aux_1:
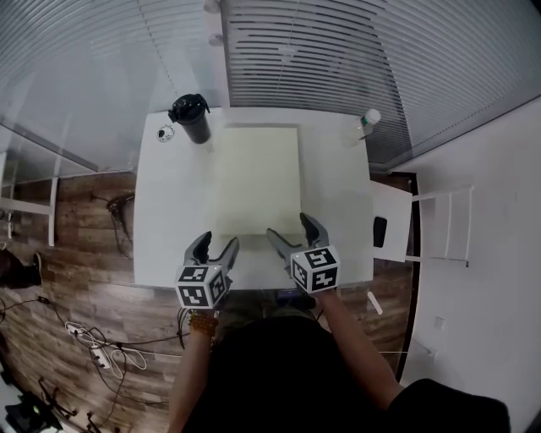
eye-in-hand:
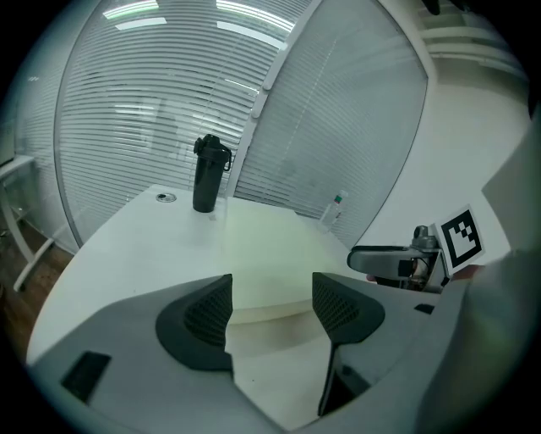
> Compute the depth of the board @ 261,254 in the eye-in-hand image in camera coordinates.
0.230 metres or so.
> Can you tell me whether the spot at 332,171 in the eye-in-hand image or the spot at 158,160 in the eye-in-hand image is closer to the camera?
The spot at 158,160 in the eye-in-hand image is closest.
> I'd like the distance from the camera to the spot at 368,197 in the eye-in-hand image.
The spot at 368,197 in the eye-in-hand image sits about 0.792 metres away.
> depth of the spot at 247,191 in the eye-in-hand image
Maybe 0.542 metres.
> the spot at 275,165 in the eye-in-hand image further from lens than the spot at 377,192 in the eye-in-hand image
No.
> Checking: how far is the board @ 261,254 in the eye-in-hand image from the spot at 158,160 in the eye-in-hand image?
Roughly 0.531 metres in a straight line.
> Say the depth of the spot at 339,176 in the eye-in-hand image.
The spot at 339,176 in the eye-in-hand image sits about 0.629 metres away.
